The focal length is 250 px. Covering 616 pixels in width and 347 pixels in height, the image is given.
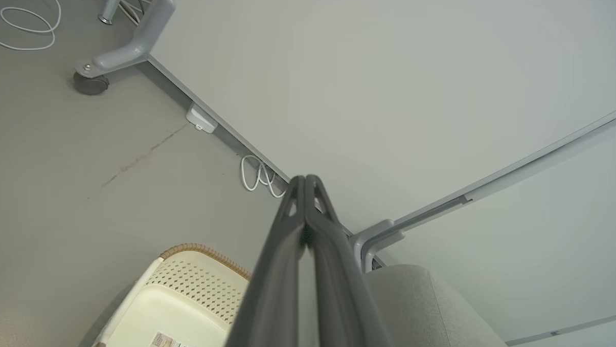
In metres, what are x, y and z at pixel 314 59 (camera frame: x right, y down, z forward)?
(0.017, -0.296, 0.632)

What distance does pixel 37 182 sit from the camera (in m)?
0.424

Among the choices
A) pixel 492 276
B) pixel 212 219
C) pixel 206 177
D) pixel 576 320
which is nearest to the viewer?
pixel 212 219

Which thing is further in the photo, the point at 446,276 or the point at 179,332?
the point at 446,276

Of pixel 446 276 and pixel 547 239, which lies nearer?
pixel 547 239

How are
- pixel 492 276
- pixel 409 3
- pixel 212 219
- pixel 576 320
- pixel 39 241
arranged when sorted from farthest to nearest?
pixel 576 320, pixel 492 276, pixel 212 219, pixel 409 3, pixel 39 241

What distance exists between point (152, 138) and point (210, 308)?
441 mm

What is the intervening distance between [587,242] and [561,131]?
1.732ft

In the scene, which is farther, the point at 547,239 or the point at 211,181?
the point at 547,239

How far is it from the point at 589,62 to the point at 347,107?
0.594 metres

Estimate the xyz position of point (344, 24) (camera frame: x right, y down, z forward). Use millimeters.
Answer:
(87, -355, 578)

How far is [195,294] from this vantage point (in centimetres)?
48.8

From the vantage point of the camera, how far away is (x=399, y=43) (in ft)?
1.923

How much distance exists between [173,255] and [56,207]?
9.64 inches

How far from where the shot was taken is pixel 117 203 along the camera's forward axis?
50.9 centimetres

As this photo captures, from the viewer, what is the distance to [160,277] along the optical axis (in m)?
0.450

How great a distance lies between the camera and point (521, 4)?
19.79 inches

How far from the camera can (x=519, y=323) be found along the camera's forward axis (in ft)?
3.983

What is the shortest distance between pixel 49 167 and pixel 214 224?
1.136ft

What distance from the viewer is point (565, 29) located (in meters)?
0.513

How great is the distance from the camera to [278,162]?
2.760ft

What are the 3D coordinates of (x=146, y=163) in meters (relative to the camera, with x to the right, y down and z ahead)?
(-0.389, -0.025, 0.600)

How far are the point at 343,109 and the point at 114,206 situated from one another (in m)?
0.587
